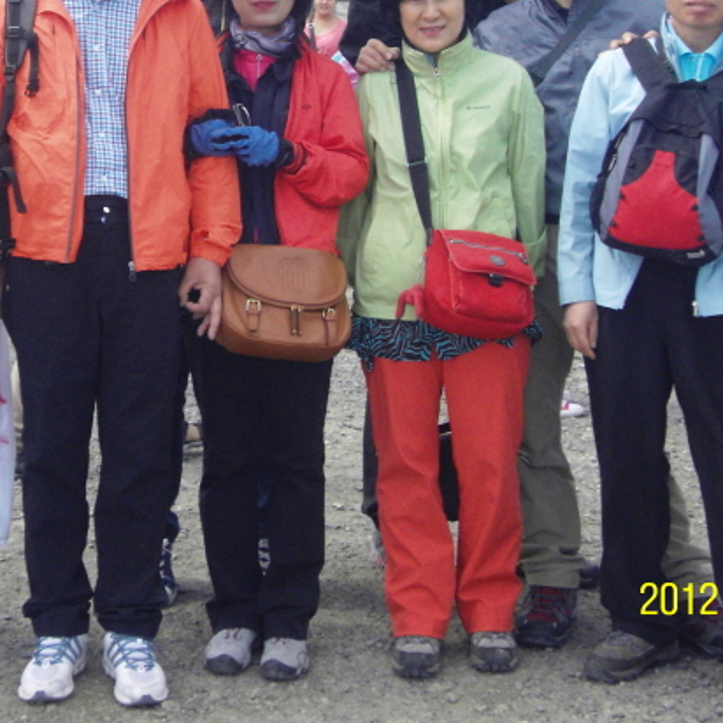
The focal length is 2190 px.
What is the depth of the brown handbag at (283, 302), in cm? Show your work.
Opposite edges: (221, 302), (349, 303)
True span ≈ 26.0 cm
Apparent span = √((349 - 221)² + (303 - 302)²) = 128 px
Depth = focal length · true span / apparent span = 2190 · 26.0 / 128 = 444.8 cm
